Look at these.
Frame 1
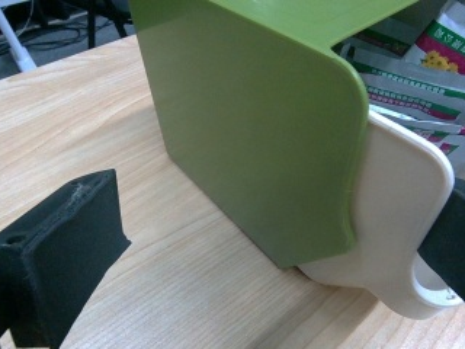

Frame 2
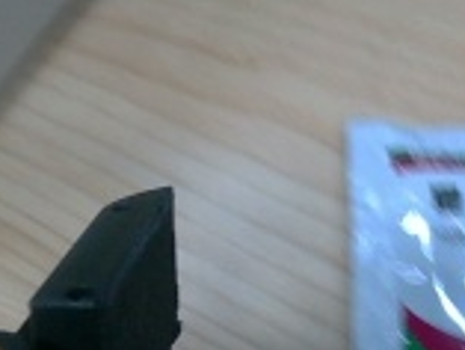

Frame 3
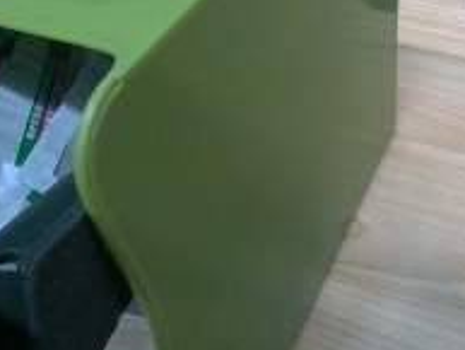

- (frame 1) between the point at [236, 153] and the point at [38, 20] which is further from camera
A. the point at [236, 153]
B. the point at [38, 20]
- B
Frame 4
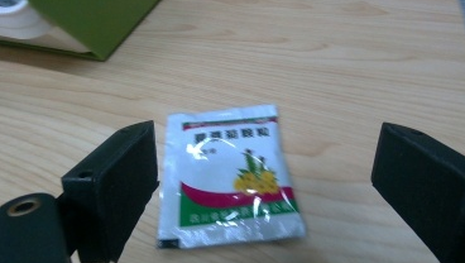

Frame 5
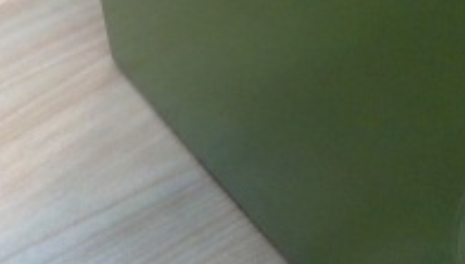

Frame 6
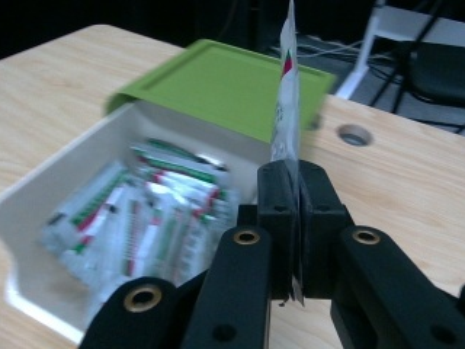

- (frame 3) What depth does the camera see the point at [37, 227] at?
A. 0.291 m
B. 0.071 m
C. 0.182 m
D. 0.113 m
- B
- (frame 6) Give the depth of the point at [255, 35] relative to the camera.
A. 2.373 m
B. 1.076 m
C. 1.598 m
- C
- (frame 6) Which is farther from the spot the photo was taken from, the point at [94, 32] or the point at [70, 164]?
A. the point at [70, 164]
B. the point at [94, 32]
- B
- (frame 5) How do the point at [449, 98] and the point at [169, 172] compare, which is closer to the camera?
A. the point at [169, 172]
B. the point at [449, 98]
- B
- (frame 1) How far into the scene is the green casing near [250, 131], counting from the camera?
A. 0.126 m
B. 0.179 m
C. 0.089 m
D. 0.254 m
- A
